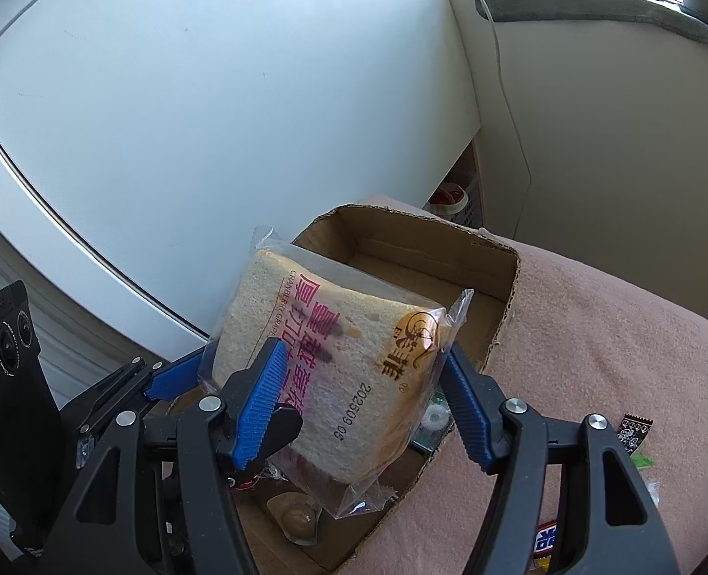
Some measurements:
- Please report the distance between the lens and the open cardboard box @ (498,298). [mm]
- About 205 mm
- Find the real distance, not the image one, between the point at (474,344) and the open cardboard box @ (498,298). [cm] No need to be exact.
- About 4 cm
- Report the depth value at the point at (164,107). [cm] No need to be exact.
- About 17 cm
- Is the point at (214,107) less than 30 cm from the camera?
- Yes
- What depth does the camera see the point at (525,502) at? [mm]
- About 43 mm
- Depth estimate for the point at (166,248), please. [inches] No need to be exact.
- About 9 in
